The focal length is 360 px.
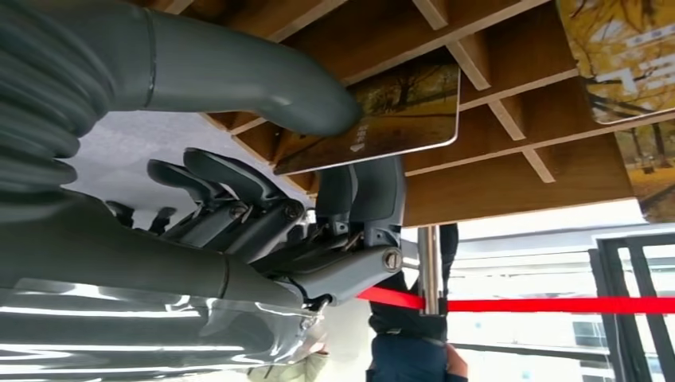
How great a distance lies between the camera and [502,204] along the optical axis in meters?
0.172

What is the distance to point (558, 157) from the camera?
0.162 metres

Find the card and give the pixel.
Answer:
[382, 112]
